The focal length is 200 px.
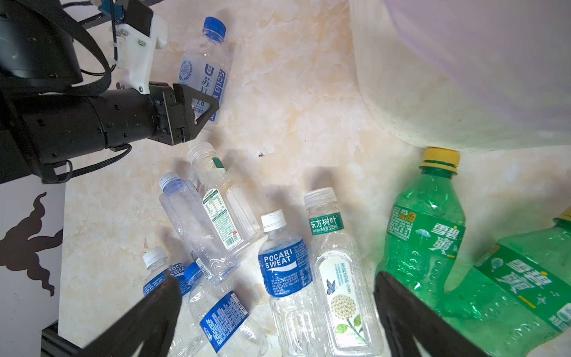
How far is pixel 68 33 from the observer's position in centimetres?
16.4

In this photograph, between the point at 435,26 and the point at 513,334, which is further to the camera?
the point at 513,334

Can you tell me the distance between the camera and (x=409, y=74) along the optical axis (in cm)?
11.1

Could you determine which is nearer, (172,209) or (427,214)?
(427,214)

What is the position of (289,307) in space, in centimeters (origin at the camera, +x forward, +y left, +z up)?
(22.8, -1.4, -14.8)

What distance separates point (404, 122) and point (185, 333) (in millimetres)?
373

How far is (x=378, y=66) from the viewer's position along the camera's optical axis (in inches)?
5.47

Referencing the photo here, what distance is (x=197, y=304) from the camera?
280 millimetres

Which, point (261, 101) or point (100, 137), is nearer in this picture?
point (100, 137)

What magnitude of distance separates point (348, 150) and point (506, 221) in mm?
173

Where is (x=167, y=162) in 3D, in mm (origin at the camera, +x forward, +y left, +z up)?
(381, 207, 12)

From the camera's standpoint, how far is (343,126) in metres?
0.271

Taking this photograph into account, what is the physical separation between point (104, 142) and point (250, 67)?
0.723ft

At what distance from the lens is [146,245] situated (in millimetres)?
393

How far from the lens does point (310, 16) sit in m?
0.293

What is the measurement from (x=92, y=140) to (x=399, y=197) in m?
0.321

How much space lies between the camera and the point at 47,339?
1.627ft

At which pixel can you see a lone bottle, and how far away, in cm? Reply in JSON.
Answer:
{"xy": [204, 62], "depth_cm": 29.9}
